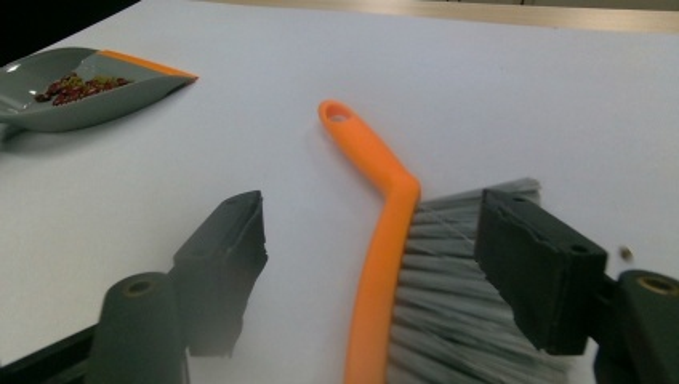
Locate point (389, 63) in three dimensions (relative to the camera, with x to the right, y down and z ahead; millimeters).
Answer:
(45, -113, 307)

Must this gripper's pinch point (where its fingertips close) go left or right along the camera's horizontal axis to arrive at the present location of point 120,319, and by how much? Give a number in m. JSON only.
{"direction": "left", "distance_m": 0.045}

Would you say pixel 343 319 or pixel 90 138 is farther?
pixel 90 138

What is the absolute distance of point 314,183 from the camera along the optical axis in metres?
0.216

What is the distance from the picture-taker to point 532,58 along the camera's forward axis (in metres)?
0.279

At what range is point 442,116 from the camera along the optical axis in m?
0.244

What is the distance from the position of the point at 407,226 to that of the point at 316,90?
161 millimetres

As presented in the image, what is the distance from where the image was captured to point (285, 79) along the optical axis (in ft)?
1.031

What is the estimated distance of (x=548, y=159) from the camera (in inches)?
8.00

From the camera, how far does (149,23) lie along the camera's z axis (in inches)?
19.03

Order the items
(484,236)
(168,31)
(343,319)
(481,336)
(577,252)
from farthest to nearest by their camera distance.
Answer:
(168,31)
(343,319)
(481,336)
(484,236)
(577,252)

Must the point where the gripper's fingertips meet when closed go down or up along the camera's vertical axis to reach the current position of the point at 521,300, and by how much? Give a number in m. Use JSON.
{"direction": "down", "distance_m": 0.018}

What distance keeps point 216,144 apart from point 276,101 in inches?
2.48

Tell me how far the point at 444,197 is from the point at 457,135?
0.187 ft

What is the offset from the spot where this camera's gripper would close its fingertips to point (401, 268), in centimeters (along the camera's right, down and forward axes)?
(2.1, 3.1, 5.6)

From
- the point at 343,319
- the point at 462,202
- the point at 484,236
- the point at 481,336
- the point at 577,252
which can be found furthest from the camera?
the point at 462,202

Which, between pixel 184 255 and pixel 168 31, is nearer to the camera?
pixel 184 255

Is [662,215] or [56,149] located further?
[56,149]

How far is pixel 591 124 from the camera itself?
218mm

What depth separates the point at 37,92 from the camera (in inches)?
14.12

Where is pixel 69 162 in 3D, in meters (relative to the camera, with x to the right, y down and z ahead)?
(-0.213, -0.023, 0.273)

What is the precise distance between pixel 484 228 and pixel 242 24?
42.5 cm

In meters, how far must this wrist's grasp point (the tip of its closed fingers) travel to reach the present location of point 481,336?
0.065

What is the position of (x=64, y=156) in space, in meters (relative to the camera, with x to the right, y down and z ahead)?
(-0.223, -0.029, 0.281)

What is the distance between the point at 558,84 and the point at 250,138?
22.8 centimetres

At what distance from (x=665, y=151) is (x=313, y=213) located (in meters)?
0.202

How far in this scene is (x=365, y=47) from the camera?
0.334 meters
